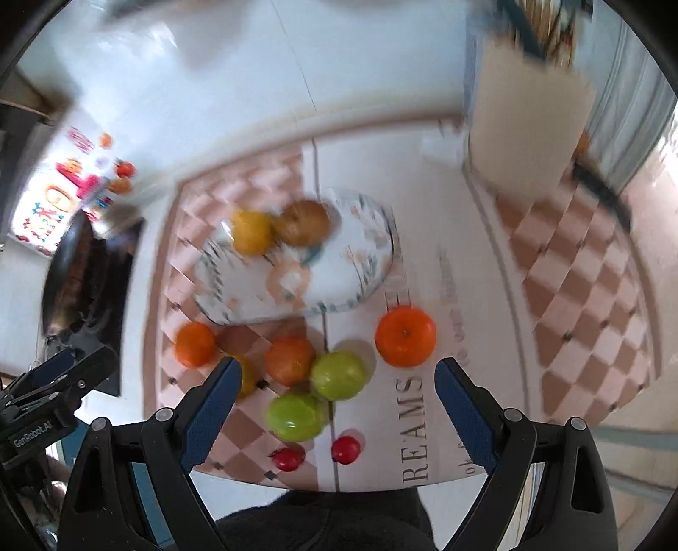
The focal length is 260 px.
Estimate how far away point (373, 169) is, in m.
0.37
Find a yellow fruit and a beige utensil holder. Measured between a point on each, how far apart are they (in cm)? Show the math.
Yellow fruit: pixel (251, 232), depth ≈ 29.7 cm
Beige utensil holder: pixel (530, 115), depth ≈ 17.3 cm
Difference across the image ≈ 32.9 cm
Depth difference = 29.7 − 17.3 = 12.4 cm
Distance = √(difference across the image² + depth difference²) = √(32.9² + 12.4²) = 35.2 cm
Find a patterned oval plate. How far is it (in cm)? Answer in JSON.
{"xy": [365, 263], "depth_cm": 30.8}
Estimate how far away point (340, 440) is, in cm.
24.0
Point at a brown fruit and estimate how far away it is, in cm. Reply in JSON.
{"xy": [306, 224], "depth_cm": 28.3}
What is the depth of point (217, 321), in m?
0.31
